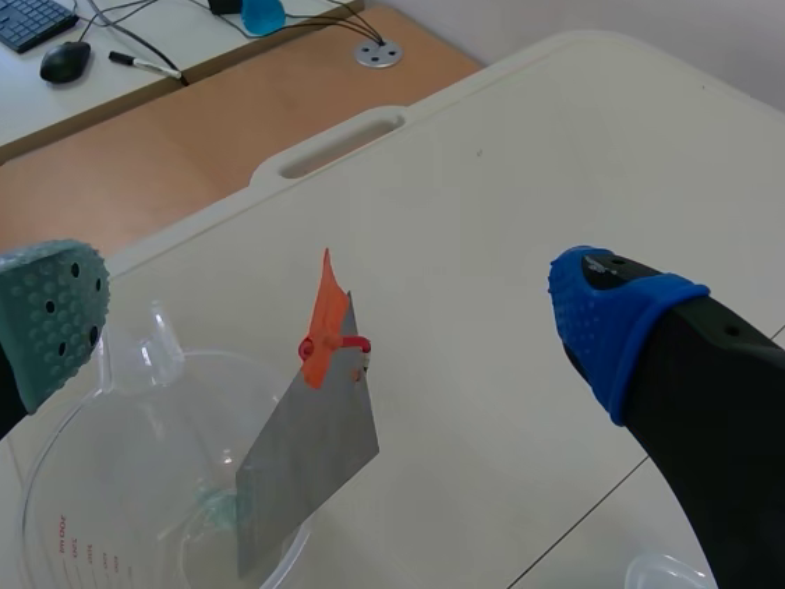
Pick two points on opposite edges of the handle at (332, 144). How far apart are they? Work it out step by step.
True size ≈ 12.8 cm
Edge pixels: (252, 185), (405, 108)
Size in pixels = √((405 - 252)² + (185 - 108)²) = 171 px
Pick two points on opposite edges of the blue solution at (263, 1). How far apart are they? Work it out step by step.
True size ≈ 5.5 cm
Edge pixels: (242, 3), (278, 1)
Size in pixels = √((278 - 242)² + (3 - 1)²) = 36 px
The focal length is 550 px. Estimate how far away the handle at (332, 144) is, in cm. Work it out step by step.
Distance from the camera = focal length × true size / size in pixels = 550 × 12.8 / 171 = 41.2 cm
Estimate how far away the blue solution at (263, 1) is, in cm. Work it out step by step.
Distance from the camera = focal length × true size / size in pixels = 550 × 5.5 / 36 = 84.0 cm
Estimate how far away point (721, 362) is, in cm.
7.2
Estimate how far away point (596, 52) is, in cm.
44.3
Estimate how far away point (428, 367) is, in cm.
28.5
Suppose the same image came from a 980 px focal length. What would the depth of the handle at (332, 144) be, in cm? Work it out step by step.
Distance from the camera = focal length × true size / size in pixels = 980 × 12.8 / 171 = 73.4 cm
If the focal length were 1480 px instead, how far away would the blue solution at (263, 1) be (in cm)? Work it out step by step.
Distance from the camera = focal length × true size / size in pixels = 1480 × 5.5 / 36 = 226.1 cm
